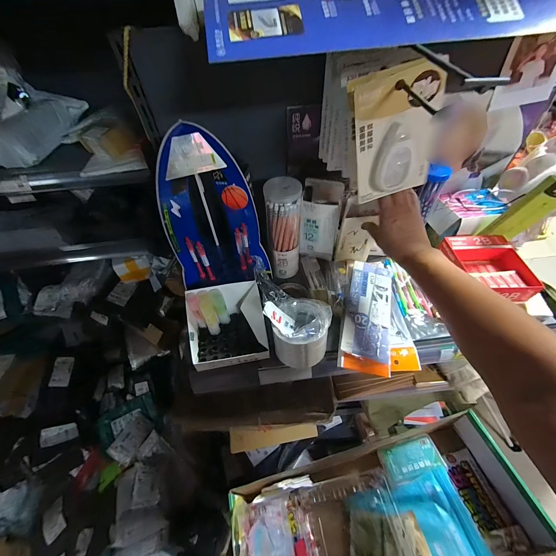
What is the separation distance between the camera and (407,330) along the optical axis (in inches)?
19.09

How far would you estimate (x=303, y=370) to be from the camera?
480 millimetres

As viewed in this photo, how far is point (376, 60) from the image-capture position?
33.2 centimetres

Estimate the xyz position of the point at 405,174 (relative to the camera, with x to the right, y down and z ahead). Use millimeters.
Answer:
(183, -149, 378)

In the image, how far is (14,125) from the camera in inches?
25.67

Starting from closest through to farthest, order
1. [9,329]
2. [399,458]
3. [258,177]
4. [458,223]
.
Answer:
1. [399,458]
2. [258,177]
3. [458,223]
4. [9,329]

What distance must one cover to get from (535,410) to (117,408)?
1589 millimetres

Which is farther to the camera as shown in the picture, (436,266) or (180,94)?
(180,94)

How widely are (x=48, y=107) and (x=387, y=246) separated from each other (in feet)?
3.183

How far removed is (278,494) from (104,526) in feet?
4.211

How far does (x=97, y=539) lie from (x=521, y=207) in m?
1.807

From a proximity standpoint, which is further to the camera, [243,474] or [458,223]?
[243,474]

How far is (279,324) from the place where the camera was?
435 millimetres

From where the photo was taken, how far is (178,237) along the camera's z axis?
1.401 ft

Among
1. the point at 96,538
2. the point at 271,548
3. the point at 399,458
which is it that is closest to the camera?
the point at 271,548

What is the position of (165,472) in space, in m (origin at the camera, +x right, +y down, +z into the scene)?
(-0.497, 0.855, 1.154)

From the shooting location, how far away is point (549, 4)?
271mm

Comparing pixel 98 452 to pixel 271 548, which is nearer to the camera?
pixel 271 548

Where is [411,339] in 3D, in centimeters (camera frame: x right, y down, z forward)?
(24.0, 11.1, 47.1)

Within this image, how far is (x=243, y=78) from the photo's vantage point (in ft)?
1.325

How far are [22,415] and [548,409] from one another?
1914 mm

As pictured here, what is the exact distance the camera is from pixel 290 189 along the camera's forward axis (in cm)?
45.0
